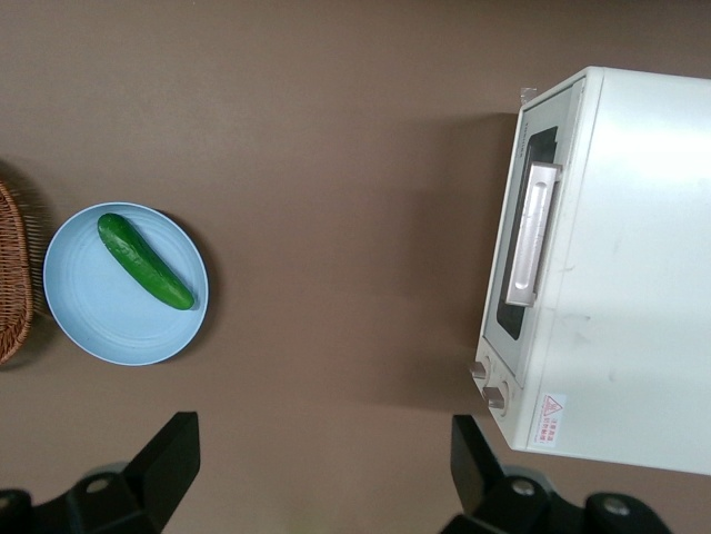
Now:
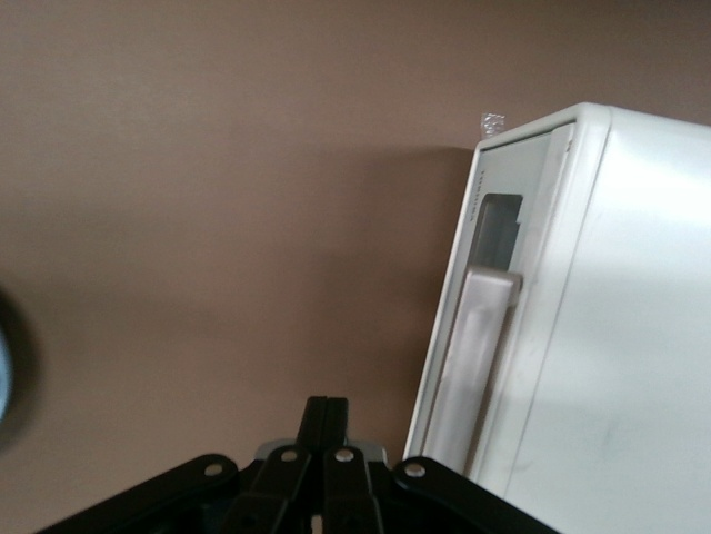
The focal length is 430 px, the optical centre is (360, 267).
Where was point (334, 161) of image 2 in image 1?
[422, 128]
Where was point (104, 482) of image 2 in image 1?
[266, 368]
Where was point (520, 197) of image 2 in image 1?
[555, 127]
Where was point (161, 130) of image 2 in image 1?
[305, 114]
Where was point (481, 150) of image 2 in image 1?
[524, 111]
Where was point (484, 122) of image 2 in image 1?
[523, 94]
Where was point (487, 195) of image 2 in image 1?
[531, 136]
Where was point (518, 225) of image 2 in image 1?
[556, 143]
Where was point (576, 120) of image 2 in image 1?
[585, 76]
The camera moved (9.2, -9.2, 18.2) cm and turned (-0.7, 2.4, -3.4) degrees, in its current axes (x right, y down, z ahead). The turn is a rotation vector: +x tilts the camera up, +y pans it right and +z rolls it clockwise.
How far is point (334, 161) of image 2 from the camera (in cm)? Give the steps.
Match in image 1: (422, 128)
Lens distortion: small
Without the rotation = (422, 128) rotated by (0.7, -2.4, 3.4) degrees = (412, 126)
Disparity in x = 412 - 334 = 78 px
Pixels from centre = 412 - 360 = 52 px
Depth = (focal length · move right - pixels from centre · move ahead) / disparity = (430 · 9.2 - 52 · 18.2) / 78 = (3956 - 946.4) / 78 = 3009.6 / 78 = 38.6 cm
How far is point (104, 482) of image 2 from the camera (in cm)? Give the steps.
Match in image 1: (266, 368)
Lens distortion: small
Without the rotation = (266, 368) rotated by (0.7, -2.4, 3.4) degrees = (241, 357)
Disparity in x = 241 - 104 = 137 px
Pixels from centre = 241 - 360 = -119 px
Depth = (focal length · move right - pixels from centre · move ahead) / disparity = (430 · 9.2 - (-119) · 18.2) / 137 = (3956 - (-2165.8)) / 137 = 6121.8 / 137 = 44.7 cm
